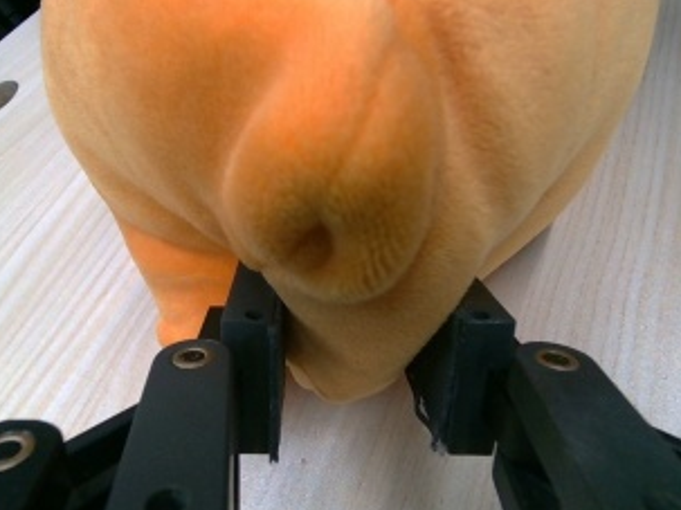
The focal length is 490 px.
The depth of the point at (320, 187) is 6.1 centimeters.
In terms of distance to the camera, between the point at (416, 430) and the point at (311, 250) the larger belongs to the point at (416, 430).
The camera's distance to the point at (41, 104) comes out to 29.0 centimeters.
